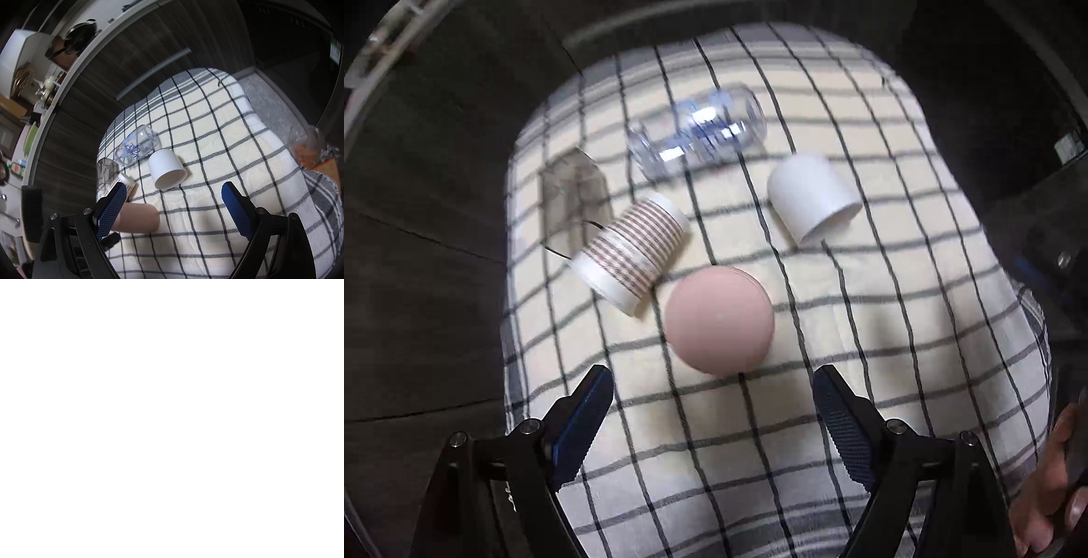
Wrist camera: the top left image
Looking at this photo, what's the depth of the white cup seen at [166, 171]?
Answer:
~227 millimeters
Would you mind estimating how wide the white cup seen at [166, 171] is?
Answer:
~64 millimeters
